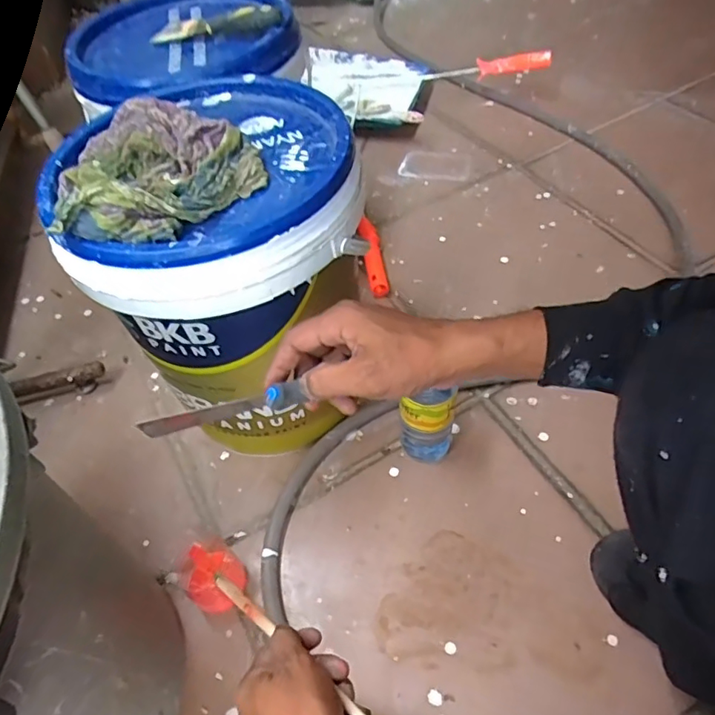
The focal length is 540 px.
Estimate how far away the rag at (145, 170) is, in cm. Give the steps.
Opposite edges: (58, 177), (269, 177)
Real span ≈ 18.9 cm
Span in the image = 269 − 58 = 211 px
Distance from the camera = focal length × real span / span in the image = 540 × 18.9 / 211 = 48.4 cm
